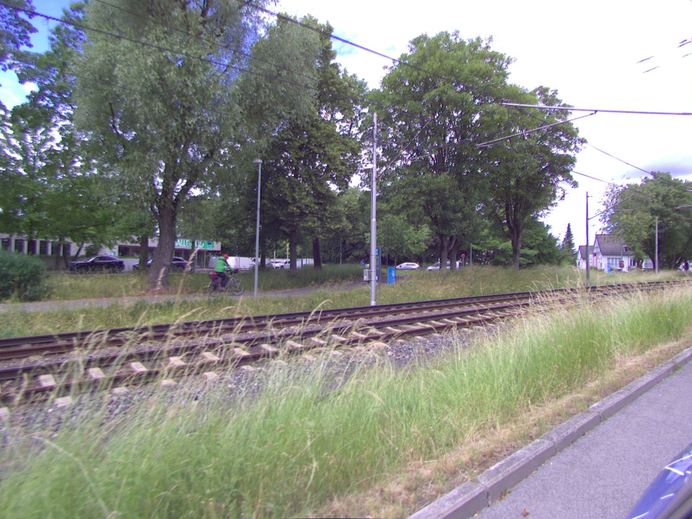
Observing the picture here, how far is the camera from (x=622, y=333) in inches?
279

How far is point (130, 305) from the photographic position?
47.9ft

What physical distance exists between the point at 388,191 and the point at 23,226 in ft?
97.3

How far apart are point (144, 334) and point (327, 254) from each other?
58.7 m

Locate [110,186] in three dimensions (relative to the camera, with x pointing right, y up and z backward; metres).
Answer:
(-9.98, 2.99, -17.91)

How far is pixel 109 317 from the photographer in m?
13.9

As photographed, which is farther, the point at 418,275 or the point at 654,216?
the point at 654,216

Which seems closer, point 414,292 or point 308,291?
point 308,291

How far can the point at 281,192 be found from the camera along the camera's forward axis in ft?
80.7

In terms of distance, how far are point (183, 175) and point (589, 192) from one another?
33.9 meters

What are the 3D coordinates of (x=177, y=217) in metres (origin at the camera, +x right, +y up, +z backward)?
(-7.88, 1.90, -19.88)

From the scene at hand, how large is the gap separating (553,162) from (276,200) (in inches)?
885

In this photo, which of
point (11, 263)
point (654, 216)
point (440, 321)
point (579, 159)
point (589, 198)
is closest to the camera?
point (440, 321)

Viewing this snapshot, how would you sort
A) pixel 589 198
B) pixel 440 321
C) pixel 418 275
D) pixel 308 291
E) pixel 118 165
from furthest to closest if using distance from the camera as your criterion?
1. pixel 589 198
2. pixel 418 275
3. pixel 308 291
4. pixel 118 165
5. pixel 440 321

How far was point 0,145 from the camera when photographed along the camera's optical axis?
32.1 meters

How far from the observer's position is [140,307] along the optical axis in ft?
48.5

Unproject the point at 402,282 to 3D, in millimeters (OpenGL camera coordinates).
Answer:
(3238, -1300, -25146)

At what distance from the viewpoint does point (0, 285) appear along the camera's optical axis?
15273 millimetres

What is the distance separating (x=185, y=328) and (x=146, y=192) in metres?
9.87

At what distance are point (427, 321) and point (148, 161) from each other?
13109 mm

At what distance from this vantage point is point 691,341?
7866 mm

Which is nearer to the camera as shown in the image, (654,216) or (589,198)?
(589,198)

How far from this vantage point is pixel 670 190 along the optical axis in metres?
57.2
